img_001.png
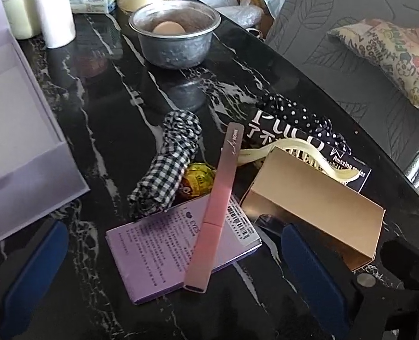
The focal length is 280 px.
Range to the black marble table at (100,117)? 241 mm.
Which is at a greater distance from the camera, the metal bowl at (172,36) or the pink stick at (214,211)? The metal bowl.
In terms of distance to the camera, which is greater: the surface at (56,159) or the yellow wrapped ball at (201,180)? The yellow wrapped ball at (201,180).
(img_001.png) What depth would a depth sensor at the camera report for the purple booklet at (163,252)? 164 mm.
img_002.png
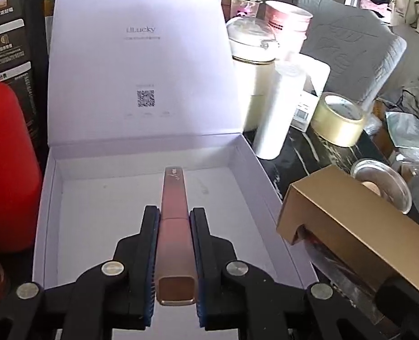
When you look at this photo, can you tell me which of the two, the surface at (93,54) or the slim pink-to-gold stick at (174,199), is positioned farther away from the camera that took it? The surface at (93,54).
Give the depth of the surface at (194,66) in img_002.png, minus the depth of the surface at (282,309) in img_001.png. 143 mm.
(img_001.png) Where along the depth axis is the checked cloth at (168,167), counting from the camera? 172 mm.
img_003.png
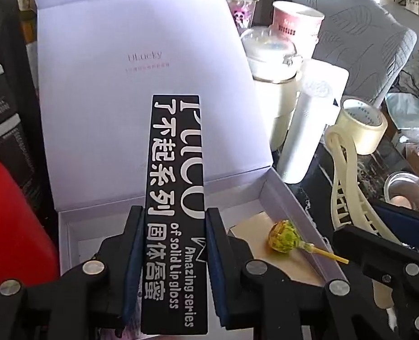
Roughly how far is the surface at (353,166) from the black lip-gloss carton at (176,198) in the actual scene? 100 mm.
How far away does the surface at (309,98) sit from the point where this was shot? 272 mm.
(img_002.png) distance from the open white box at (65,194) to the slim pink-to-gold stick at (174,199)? 211 mm.
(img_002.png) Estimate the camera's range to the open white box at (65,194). 284 mm.
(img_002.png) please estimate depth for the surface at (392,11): 1385 mm.
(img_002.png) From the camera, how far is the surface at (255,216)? 306 mm.
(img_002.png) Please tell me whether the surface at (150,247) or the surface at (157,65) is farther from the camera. The surface at (157,65).
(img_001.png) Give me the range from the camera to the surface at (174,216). 179 mm.
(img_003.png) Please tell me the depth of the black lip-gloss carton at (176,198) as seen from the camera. 116 mm.
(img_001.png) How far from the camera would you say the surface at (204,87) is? 280 mm.
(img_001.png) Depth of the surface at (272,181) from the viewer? 177 mm.
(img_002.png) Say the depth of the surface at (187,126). 304 mm.
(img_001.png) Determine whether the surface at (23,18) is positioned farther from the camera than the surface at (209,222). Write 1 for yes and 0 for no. 1
